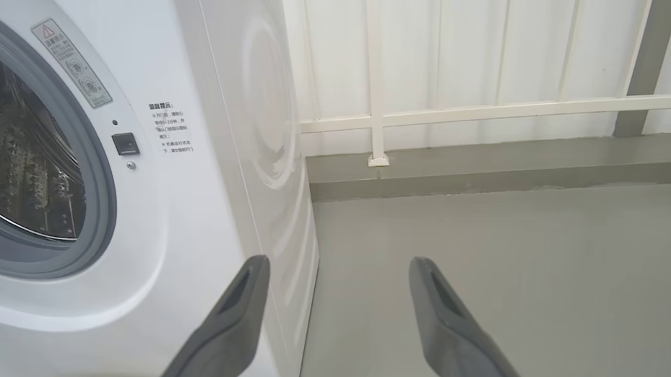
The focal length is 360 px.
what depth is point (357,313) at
About 72.7 centimetres.
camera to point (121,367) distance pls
About 48.5 centimetres from the camera.
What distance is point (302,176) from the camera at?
The depth is 76.8 centimetres.
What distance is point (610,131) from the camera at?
131.0 centimetres, roughly.
